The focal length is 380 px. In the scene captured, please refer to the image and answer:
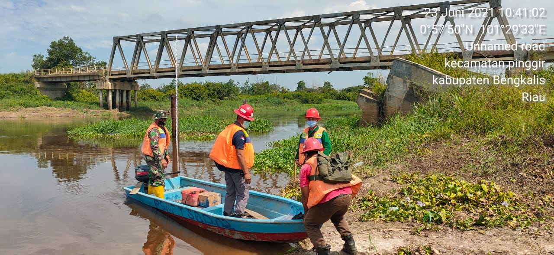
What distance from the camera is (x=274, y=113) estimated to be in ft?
162

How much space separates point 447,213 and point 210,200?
4.08m

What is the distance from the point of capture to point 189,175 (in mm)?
11484

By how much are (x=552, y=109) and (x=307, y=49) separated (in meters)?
17.4

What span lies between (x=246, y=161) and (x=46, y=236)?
3717mm

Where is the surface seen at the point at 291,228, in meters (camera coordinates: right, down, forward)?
(0.19, 1.40, 5.28)

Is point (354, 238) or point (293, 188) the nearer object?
point (354, 238)

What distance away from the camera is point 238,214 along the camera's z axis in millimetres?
6039

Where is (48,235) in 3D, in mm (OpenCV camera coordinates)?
(-3902, 1838, 6508)

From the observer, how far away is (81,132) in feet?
73.3

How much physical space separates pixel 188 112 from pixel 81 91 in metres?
15.5

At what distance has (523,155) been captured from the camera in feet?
23.5

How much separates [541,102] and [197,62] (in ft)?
81.2

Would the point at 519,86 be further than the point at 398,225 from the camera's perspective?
Yes

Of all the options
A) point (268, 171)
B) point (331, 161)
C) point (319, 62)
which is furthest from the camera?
point (319, 62)

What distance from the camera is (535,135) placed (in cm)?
762

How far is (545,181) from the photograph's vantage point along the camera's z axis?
6289 millimetres

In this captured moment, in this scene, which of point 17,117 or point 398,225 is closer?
point 398,225

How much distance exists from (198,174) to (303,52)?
48.2 feet

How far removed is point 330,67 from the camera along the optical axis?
79.7 feet

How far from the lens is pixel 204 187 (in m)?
8.45

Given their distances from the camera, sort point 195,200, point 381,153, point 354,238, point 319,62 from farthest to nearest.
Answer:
point 319,62 > point 381,153 > point 195,200 > point 354,238

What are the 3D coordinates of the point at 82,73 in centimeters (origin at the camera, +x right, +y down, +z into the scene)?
(-2068, -574, 4056)
